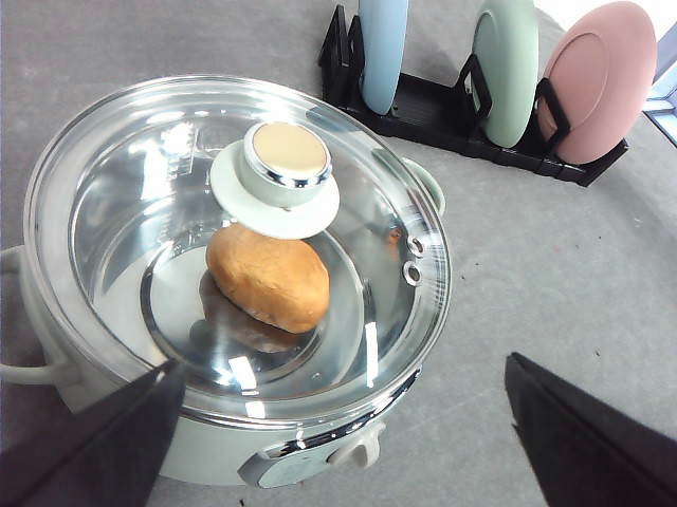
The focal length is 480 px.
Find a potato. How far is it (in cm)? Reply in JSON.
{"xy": [270, 277], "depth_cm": 31.3}
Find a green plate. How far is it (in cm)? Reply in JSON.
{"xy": [506, 63], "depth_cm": 54.3}
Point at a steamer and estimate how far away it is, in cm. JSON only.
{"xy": [317, 466], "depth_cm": 29.1}
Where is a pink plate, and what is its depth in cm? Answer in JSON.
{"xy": [602, 78], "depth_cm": 57.8}
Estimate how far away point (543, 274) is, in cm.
55.9
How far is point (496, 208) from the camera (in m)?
0.601
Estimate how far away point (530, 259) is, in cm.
56.6
